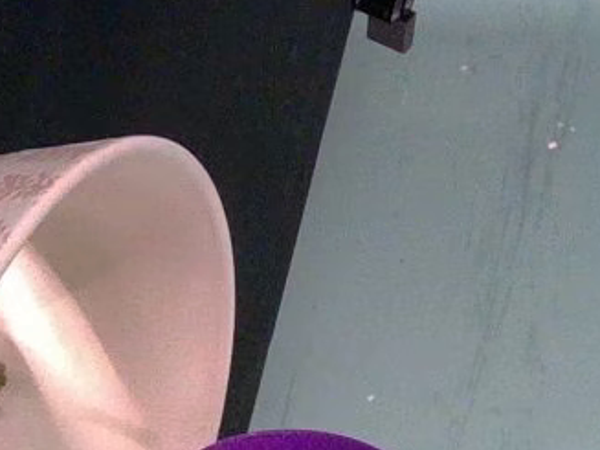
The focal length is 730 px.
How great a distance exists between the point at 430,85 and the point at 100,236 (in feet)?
2.46

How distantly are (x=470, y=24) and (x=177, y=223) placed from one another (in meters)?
0.79

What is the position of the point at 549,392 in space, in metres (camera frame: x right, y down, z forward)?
(0.256, 0.173, 0.762)

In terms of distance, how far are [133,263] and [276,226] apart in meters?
0.30

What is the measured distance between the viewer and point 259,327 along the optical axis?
50.2 cm

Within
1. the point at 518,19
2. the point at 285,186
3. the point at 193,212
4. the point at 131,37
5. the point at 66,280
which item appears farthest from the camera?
the point at 518,19

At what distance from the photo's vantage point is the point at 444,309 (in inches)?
31.87

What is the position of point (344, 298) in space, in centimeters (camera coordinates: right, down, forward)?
(4.9, 8.5, 83.6)

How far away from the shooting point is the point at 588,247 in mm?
801

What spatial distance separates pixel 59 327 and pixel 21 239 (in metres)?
0.12

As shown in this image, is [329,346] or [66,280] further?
[329,346]

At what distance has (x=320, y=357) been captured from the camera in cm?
82.2

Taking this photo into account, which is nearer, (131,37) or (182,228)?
(182,228)

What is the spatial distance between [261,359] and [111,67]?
295 millimetres

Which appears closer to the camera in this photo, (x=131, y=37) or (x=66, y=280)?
(x=66, y=280)

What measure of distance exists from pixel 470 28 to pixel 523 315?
0.36 meters

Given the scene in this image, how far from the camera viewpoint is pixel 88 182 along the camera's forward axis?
0.17 metres

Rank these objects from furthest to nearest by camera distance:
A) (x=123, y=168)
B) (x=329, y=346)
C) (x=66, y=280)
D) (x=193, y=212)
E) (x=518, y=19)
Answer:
(x=518, y=19)
(x=329, y=346)
(x=66, y=280)
(x=193, y=212)
(x=123, y=168)

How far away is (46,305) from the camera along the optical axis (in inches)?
8.57

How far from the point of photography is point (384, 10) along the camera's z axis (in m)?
0.29

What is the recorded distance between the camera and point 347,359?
2.674 feet

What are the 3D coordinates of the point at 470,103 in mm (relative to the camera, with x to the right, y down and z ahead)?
(199, -142, 880)

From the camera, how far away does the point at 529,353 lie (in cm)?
77.8
